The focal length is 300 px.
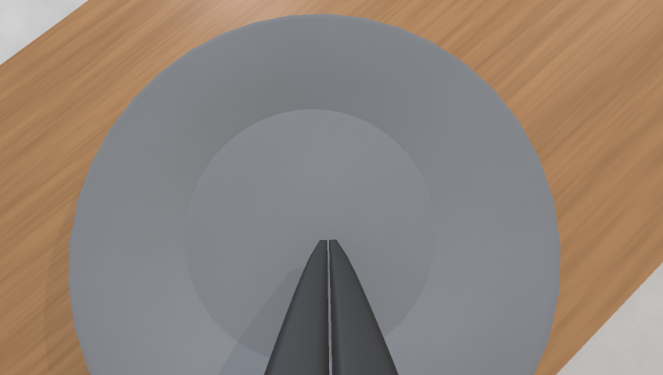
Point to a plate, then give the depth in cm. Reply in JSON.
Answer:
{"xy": [302, 171], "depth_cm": 16.4}

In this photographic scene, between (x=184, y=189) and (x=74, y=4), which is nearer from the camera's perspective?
(x=184, y=189)

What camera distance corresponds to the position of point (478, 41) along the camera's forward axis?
0.178 meters

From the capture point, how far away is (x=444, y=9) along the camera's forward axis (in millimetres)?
184

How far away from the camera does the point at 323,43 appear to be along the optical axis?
16.7 cm

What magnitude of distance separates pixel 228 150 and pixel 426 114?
11.1cm

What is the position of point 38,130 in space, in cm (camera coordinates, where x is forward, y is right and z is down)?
(18.6, -18.2, -3.5)

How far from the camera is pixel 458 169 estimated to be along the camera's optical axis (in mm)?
153

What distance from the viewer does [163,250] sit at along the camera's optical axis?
6.17 inches

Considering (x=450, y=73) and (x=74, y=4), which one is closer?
(x=450, y=73)

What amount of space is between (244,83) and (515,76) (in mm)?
156

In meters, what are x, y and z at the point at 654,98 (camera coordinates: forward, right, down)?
(0.163, 0.177, -0.049)

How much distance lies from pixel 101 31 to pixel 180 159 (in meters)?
0.117

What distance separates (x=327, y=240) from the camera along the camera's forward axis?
6.11 inches

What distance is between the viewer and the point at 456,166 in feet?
0.502

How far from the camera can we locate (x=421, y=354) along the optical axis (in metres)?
0.137

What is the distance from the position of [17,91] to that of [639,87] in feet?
1.229
